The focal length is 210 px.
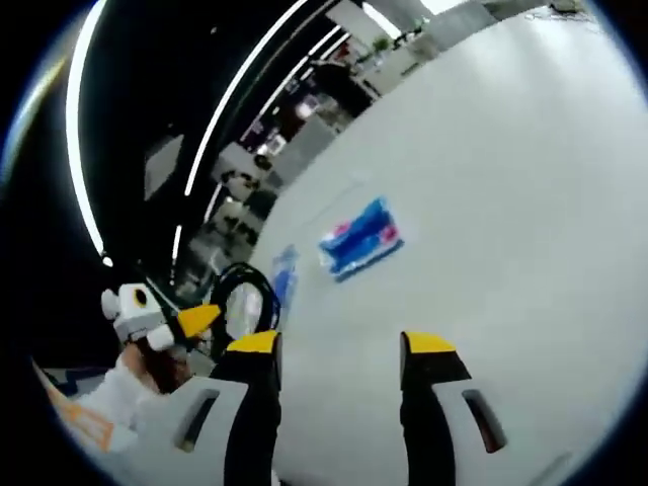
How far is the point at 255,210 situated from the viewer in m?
3.826

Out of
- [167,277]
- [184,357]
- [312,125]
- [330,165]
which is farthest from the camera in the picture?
[167,277]

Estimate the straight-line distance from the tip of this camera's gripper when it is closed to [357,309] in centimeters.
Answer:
13.5

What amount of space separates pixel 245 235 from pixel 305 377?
4858 millimetres

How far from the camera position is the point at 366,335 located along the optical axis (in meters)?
0.221

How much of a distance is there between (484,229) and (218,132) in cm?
481.1

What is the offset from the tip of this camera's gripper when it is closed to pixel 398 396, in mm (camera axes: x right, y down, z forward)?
(45, 87, 19)

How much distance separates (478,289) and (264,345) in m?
0.168

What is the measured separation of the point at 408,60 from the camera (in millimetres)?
2995

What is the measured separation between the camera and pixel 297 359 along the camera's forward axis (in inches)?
11.38

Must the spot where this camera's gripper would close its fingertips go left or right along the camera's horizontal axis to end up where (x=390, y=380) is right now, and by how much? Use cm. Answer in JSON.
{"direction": "right", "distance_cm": 4.0}

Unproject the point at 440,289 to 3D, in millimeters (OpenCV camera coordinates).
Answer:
(100, 49, 182)

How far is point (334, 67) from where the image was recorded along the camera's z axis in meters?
1.957

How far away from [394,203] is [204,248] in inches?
209.65

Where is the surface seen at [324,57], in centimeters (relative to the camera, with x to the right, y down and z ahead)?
(-22.6, -368.5, 323.4)

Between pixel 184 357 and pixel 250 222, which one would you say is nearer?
pixel 184 357

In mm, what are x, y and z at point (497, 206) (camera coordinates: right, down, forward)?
(163, -32, 170)

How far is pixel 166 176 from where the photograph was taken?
2725mm

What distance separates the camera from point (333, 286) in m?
0.327

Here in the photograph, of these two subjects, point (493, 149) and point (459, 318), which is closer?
point (459, 318)

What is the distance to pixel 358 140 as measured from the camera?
0.656m

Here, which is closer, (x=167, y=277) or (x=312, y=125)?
(x=312, y=125)

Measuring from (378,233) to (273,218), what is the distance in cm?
83.8

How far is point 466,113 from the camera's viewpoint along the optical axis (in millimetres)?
278

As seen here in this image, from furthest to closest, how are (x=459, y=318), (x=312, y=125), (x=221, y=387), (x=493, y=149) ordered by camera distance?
(x=312, y=125)
(x=493, y=149)
(x=459, y=318)
(x=221, y=387)

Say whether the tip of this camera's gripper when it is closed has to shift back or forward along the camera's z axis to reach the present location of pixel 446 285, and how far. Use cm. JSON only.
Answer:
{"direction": "forward", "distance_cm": 5.2}

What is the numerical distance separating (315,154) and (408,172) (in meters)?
0.920
